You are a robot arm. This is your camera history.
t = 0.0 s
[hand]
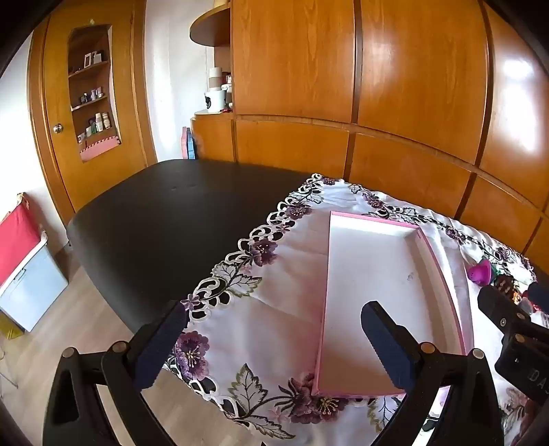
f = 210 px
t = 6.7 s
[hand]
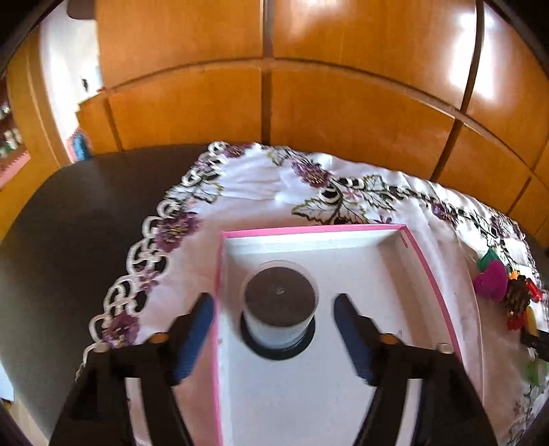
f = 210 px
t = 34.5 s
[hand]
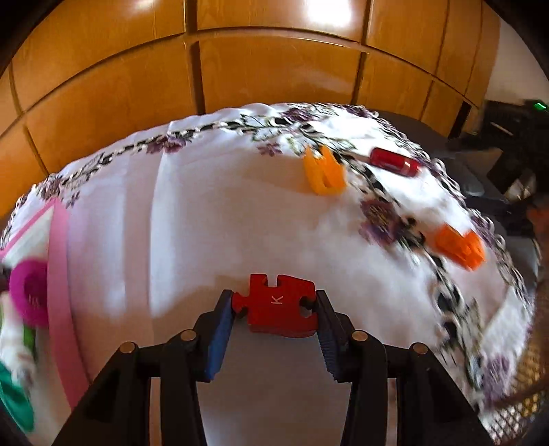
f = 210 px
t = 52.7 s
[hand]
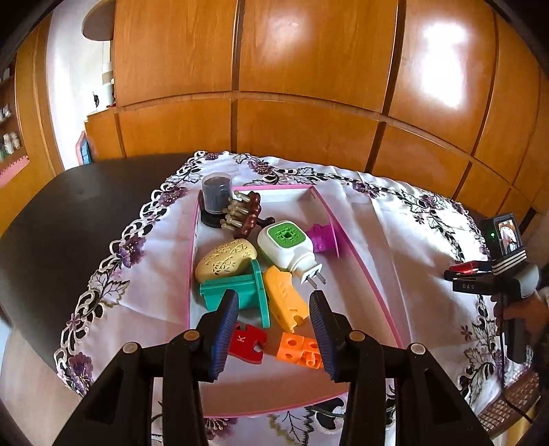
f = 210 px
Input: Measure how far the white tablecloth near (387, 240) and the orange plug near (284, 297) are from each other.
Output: Approx. 22.5 centimetres
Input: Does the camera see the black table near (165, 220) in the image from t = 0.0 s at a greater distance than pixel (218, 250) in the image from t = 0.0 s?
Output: Yep
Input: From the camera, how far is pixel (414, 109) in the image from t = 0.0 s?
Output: Approx. 36.7 centimetres
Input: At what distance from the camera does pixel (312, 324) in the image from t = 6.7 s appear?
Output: Approx. 15.2 centimetres
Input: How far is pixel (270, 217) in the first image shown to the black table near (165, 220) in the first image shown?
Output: Approx. 23.1 centimetres
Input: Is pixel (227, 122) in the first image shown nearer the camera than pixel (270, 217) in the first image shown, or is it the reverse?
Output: Pixel (270, 217) in the first image shown
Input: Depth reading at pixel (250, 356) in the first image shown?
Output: Approx. 20.3 centimetres
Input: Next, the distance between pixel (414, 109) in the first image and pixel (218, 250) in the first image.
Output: Approx. 57.2 centimetres
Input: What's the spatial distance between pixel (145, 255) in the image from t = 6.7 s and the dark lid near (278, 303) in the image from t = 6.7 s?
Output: Approx. 17.0 centimetres
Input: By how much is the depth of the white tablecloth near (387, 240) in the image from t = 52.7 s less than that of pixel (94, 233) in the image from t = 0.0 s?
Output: 7.8 centimetres
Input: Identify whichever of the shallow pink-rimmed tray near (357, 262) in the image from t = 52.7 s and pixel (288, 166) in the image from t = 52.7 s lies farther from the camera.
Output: Pixel (288, 166) in the image from t = 52.7 s
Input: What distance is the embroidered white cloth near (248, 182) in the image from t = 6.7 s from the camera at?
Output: Approx. 27.4 centimetres
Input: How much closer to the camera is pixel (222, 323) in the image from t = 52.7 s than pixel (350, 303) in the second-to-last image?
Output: 4.3 centimetres
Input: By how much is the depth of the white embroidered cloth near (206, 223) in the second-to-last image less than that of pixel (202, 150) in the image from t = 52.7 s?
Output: 36.8 centimetres
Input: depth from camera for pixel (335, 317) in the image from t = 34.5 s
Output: Approx. 8.9 centimetres
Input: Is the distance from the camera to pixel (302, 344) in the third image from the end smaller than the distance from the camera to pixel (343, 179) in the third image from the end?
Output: Yep
